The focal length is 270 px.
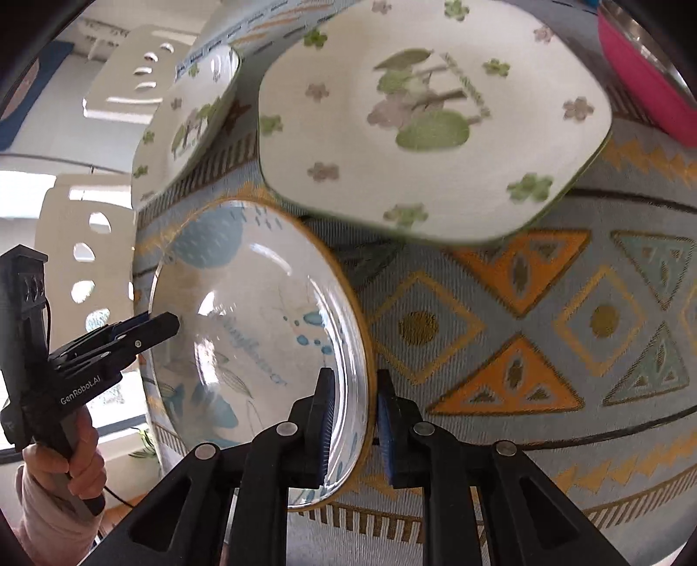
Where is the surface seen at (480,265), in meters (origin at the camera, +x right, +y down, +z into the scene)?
(0.060, -0.020, 0.113)

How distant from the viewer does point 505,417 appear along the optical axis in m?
0.108

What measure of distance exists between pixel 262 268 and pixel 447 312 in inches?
3.97

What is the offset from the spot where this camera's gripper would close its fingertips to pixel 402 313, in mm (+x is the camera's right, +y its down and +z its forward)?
(23, -34, -1)

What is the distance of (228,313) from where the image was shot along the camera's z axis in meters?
0.161

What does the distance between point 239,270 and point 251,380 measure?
6.8 cm

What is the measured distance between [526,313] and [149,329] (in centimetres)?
21.4

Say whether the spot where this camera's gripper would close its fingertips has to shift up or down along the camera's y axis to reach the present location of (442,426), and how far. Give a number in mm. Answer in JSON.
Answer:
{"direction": "down", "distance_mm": 23}

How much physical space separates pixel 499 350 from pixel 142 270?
342 millimetres

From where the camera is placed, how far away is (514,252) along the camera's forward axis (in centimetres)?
10.6

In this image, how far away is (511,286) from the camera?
10.7 centimetres

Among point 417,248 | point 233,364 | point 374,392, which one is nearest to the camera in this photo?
point 374,392

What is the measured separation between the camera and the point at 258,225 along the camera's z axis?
0.133 m

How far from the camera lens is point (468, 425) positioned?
0.115 meters

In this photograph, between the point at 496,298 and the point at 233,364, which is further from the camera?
the point at 233,364

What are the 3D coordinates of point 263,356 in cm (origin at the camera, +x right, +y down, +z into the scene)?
(-5.2, 2.9, 15.2)

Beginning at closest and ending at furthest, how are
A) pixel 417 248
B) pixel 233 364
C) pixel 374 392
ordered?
pixel 374 392 → pixel 417 248 → pixel 233 364

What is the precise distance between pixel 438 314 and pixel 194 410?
0.549 feet

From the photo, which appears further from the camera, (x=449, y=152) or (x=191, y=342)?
(x=191, y=342)

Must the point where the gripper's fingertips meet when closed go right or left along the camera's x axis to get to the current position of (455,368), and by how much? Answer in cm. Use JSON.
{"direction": "right", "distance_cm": 4.8}

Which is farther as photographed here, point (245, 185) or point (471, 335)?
point (245, 185)

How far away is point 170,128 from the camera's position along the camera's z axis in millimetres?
205

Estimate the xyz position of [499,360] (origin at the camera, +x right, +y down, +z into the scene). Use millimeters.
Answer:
(69, 24, 110)

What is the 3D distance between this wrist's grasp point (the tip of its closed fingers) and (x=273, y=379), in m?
0.049

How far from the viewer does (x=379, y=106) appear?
0.126m

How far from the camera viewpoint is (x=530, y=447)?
10.1cm

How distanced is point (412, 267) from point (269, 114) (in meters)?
0.113
